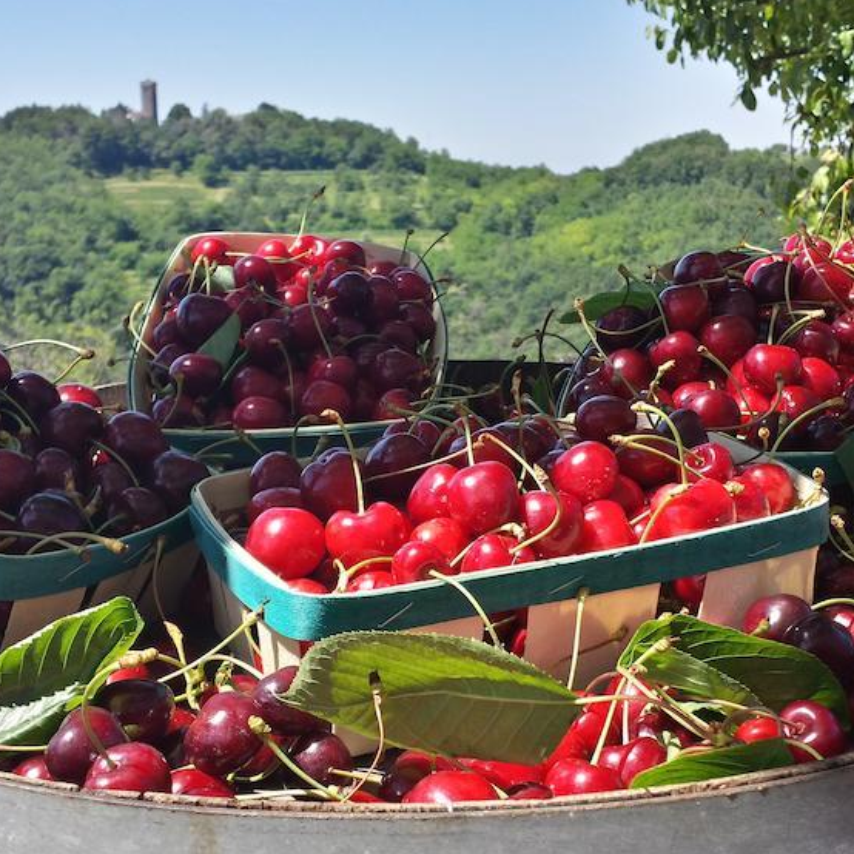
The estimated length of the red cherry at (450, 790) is 1.0 inches.
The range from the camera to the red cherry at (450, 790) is 22.0 inches.
